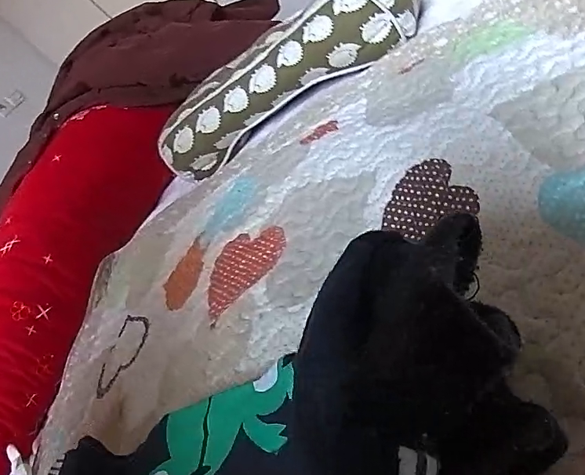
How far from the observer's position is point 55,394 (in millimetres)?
638

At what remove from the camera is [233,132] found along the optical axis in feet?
2.121

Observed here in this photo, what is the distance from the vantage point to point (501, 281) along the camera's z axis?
0.194 m

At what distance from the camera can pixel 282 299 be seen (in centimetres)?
31.8

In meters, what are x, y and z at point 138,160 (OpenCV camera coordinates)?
(-0.279, -0.148, 0.840)

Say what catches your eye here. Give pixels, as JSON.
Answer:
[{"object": "pants", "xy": [388, 377]}]

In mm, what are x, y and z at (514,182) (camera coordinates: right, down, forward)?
(112, -33, 230)

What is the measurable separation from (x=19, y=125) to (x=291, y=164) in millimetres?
1994

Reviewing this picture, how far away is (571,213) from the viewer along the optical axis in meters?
0.188

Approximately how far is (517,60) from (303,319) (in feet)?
0.799

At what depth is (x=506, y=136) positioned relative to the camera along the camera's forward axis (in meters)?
0.260

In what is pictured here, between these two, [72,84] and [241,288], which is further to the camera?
[72,84]

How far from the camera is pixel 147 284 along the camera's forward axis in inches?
22.69

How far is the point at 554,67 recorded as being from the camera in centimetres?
27.5

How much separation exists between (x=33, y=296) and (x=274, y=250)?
1.502 feet

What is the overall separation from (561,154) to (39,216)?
71.9 cm

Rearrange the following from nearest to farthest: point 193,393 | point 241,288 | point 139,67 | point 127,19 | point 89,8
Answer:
1. point 193,393
2. point 241,288
3. point 139,67
4. point 127,19
5. point 89,8

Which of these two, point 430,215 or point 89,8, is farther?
point 89,8
